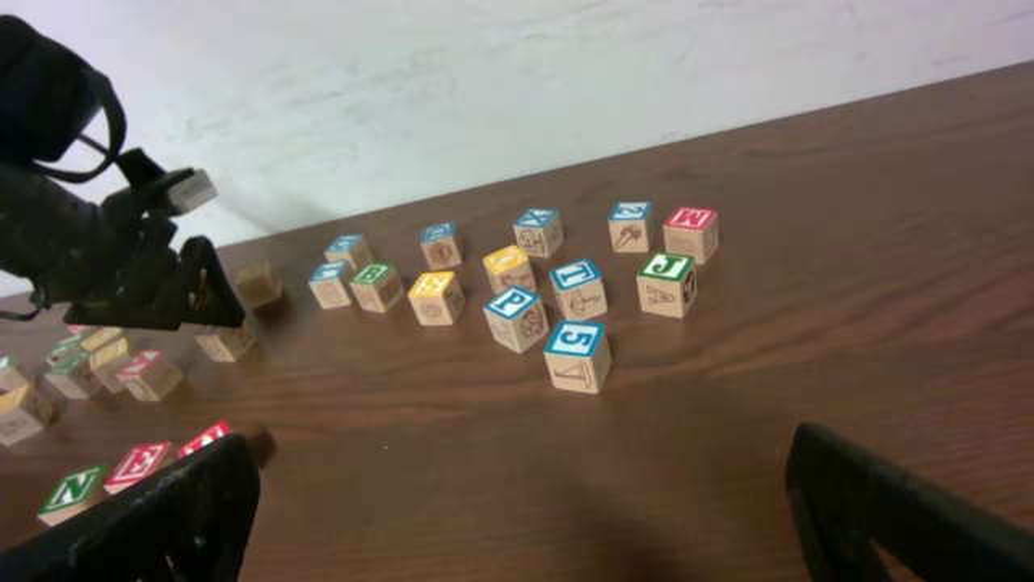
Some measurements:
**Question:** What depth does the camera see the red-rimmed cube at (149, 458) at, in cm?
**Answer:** Approximately 31.9 cm.

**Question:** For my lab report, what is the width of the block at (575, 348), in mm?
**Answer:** Around 39 mm across.

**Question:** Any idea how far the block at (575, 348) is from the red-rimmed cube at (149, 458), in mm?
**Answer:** It comes to 269 mm.

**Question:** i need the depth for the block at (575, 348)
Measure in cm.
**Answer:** Looks like 30.2 cm.

